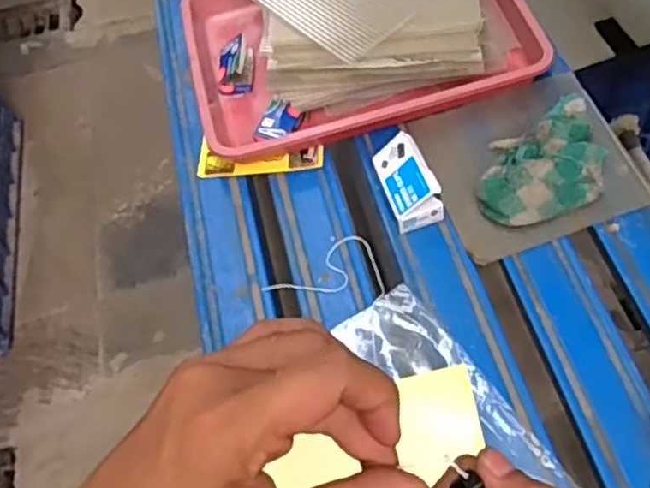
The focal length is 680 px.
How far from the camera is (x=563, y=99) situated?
755 mm

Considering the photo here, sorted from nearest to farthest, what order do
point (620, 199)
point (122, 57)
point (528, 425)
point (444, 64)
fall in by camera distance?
point (528, 425) < point (620, 199) < point (444, 64) < point (122, 57)

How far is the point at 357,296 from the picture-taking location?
696mm

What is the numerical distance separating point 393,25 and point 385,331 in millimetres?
344

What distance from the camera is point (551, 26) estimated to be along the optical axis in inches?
50.72

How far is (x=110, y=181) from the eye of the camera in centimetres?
189.0

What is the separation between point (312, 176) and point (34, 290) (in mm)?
1225

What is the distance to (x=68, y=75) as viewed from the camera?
2101 millimetres

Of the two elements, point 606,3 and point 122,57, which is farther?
point 122,57

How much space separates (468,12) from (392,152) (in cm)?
19.1

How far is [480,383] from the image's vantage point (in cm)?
62.5

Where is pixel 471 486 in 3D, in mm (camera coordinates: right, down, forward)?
(61, 100, 286)

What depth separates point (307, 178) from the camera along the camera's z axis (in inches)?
30.96

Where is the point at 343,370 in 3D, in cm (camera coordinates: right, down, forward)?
(0.7, 4.2, 23.7)

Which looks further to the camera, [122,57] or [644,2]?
[122,57]

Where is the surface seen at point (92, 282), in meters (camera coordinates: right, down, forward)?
(-0.561, 0.090, 1.777)

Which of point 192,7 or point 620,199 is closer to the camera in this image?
point 620,199

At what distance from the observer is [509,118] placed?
778 mm

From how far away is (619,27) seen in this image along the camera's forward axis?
126.9cm

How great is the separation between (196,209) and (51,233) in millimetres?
1199

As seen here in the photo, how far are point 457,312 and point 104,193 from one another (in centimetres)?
141.6

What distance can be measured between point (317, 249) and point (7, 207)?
1.36 meters

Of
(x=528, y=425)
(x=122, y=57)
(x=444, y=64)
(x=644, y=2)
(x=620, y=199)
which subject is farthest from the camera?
(x=122, y=57)
